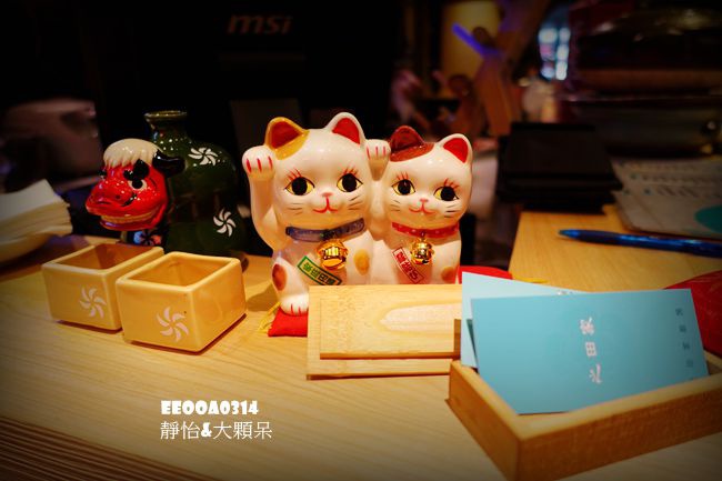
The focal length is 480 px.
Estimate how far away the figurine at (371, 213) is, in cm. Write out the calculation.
Edges: (241, 164), (472, 164)
Real size ~ 13.0 cm
Apparent size = 472 - 241 = 231 px
Depth = focal length * real size / apparent size = 480 * 13.0 / 231 = 27.0 cm
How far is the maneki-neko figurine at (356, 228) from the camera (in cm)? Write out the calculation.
Edges: (242, 165), (472, 165)
Real size ~ 13.0 cm
Apparent size = 472 - 242 = 230 px
Depth = focal length * real size / apparent size = 480 * 13.0 / 230 = 27.1 cm
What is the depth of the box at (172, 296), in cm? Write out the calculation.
Edges: (116, 302), (246, 302)
Real size ~ 7.1 cm
Apparent size = 246 - 116 = 130 px
Depth = focal length * real size / apparent size = 480 * 7.1 / 130 = 26.2 cm
